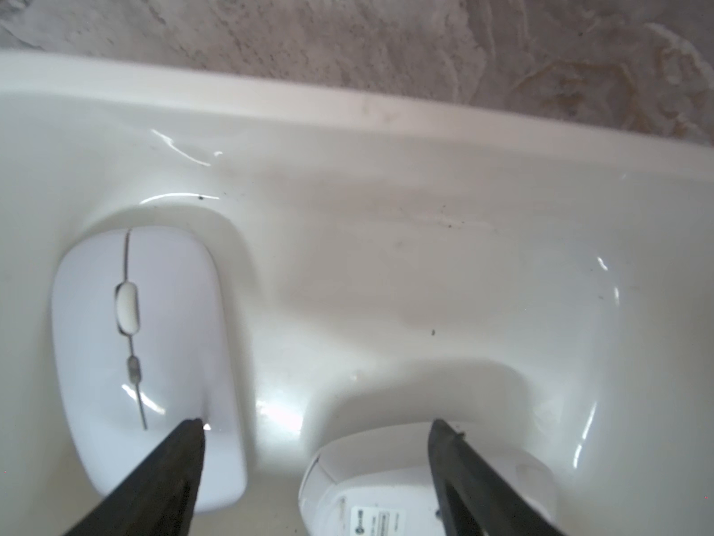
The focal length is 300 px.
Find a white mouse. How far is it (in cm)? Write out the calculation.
Position in the image: (161, 313)
Opposite edges: (59, 385), (229, 360)
Apparent size = √((229 - 59)² + (385 - 360)²) = 172 px
Real size ≈ 5.6 cm
Depth = focal length · real size / apparent size = 300 · 5.6 / 172 = 9.8 cm
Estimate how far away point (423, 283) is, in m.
0.123
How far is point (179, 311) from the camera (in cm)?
9.7
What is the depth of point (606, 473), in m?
0.135
